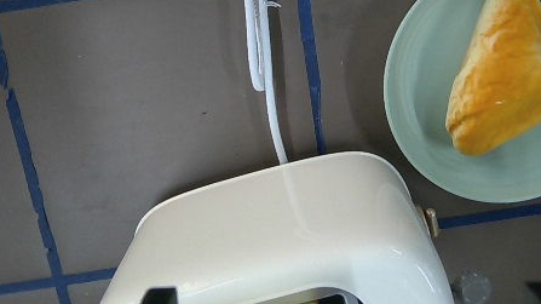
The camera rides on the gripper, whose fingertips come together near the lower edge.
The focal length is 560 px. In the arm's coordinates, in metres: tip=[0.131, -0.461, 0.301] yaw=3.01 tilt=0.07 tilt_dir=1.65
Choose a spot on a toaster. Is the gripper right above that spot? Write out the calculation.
Toaster: pixel (277, 239)
Going straight down, the gripper lands at: (313, 103)
Offset right in the image ≈ -0.027 m
Offset up in the image ≈ -0.062 m
Image right, in the arm's axes = (cos(yaw), sin(yaw)) = (cos(3.01), sin(3.01)) = (-0.991, 0.131)
Image up, in the arm's axes = (-sin(yaw), cos(yaw)) = (-0.131, -0.991)
Move = offset right × image right + offset up × image up = -0.027 × (-0.991, 0.131) + (-0.062) × (-0.131, -0.991) = (0.035, 0.058) m
Target = tip + move = (0.131, -0.461) + (0.035, 0.058) = (0.166, -0.403) m
Length of the move = √(0.035² + 0.058²) = 0.068 m
Lined up (within 0.02 m)? 0.068 ≥ 0.02, so no
